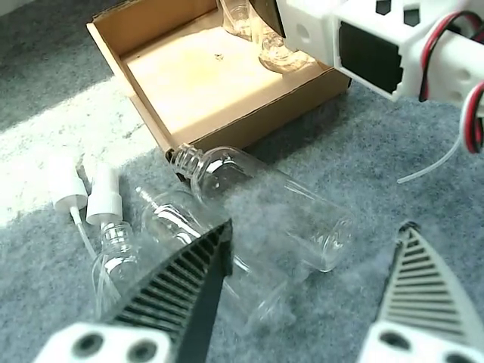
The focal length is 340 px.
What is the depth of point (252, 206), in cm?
23.3
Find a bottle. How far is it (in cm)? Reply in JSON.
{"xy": [284, 223], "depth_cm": 22.7}
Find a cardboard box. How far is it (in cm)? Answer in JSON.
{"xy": [199, 86], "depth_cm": 28.4}
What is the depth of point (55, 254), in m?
0.23
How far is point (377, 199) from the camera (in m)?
0.23
